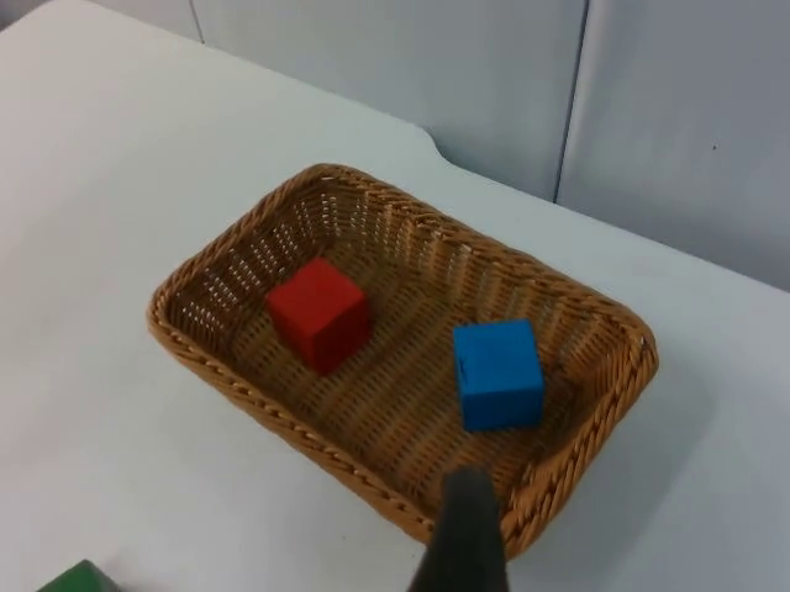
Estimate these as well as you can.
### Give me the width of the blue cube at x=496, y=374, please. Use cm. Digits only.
5

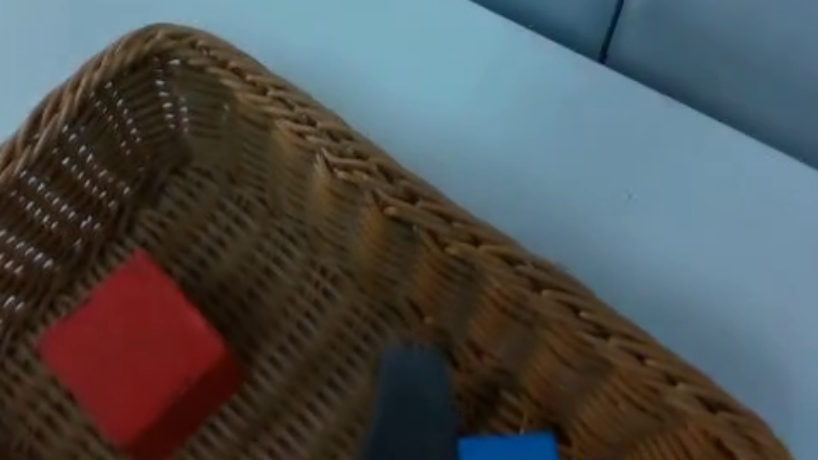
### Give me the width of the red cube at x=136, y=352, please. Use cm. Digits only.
5

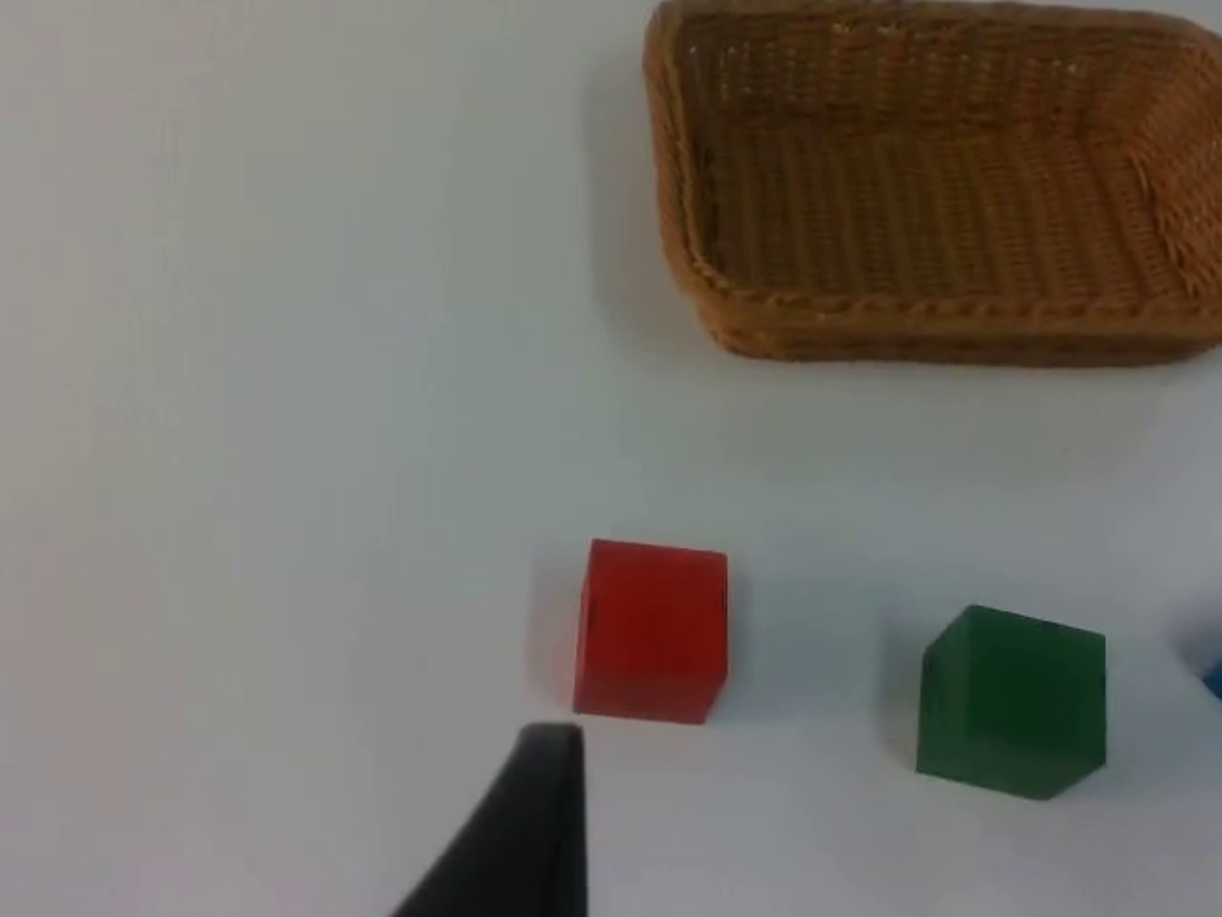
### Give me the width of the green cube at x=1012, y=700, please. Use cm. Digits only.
7

